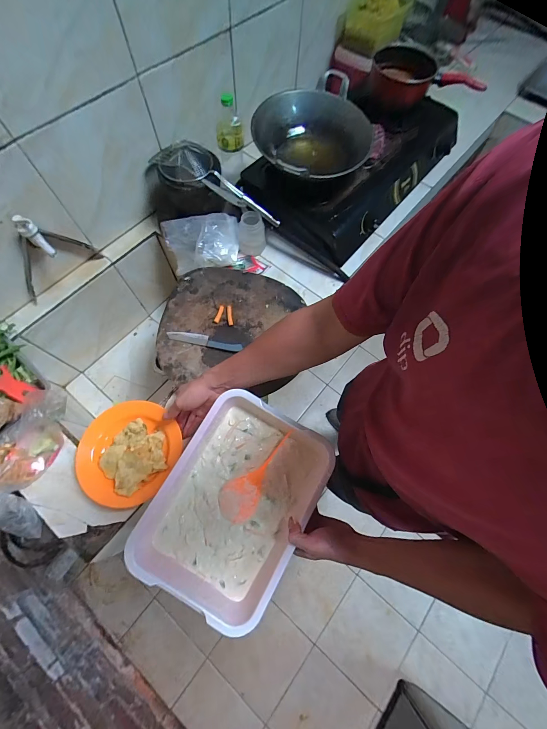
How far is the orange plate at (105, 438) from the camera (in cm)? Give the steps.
Opposite edges: (130, 400), (130, 509)
True size: about 23.1 cm
Size in pixels = 509 - 400 = 109 px
Focal length: about 290 px
Depth = focal length * true size / size in pixels = 290 * 23.1 / 109 = 61.5 cm
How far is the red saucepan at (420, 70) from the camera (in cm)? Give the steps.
Opposite edges: (375, 100), (475, 77)
True size: about 30.6 cm
Size in pixels = sqrt((475 - 375)^2 + (100 - 77)^2) = 103 px
Depth = focal length * true size / size in pixels = 290 * 30.6 / 103 = 86.2 cm
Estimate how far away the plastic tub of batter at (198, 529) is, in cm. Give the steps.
Opposite edges: (288, 418), (180, 601)
True size: about 37.3 cm
Size in pixels = sqrt((288 - 180)^2 + (601 - 418)^2) = 212 px
Depth = focal length * true size / size in pixels = 290 * 37.3 / 212 = 51.0 cm
